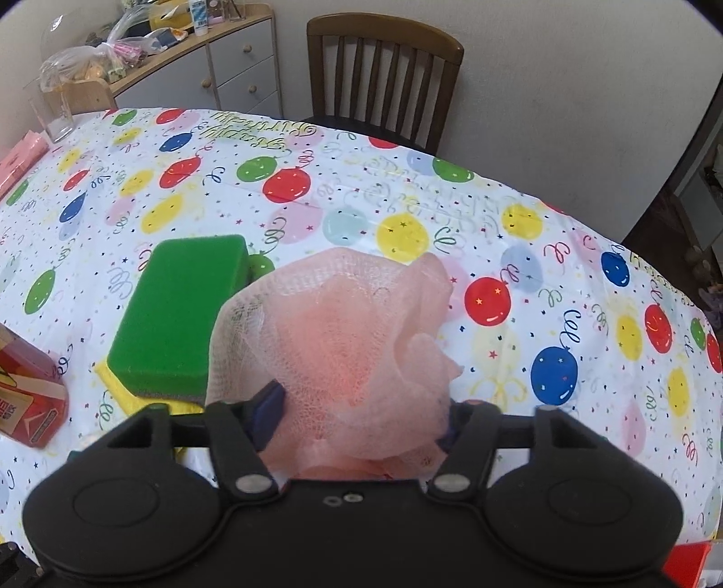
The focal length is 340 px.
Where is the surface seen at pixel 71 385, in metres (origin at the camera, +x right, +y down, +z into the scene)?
(-0.212, 0.057, 0.180)

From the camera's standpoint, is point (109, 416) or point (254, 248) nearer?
point (109, 416)

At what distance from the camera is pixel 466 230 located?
0.856 feet

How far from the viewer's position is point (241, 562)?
3.7cm

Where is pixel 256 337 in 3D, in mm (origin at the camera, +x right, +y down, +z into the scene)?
(-39, 11, 130)

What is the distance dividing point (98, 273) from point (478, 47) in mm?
935

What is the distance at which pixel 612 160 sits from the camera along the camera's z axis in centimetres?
70.8

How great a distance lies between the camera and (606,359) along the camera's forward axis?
206mm

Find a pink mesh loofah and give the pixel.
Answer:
(344,344)

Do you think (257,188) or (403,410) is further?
(257,188)

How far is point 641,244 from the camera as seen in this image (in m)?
1.379

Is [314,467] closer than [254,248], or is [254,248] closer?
[314,467]

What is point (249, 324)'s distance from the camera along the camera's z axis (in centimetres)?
12.9

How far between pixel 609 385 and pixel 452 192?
0.213 m

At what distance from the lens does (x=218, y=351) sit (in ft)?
0.407

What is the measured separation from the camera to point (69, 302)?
21.5cm

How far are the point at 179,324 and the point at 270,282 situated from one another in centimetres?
6.9

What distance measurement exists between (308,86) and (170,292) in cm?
101.3
